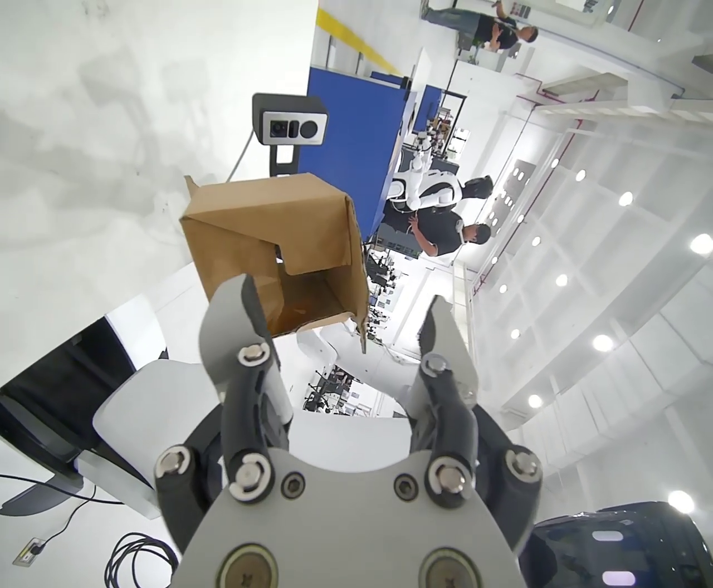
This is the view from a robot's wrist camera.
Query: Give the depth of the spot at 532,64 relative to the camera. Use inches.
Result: 201
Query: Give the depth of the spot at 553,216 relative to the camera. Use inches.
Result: 219
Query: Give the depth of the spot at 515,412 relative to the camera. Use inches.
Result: 225
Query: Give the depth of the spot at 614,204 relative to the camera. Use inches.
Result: 169
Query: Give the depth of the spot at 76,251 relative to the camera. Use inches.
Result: 10
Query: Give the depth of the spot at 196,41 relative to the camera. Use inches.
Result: 11
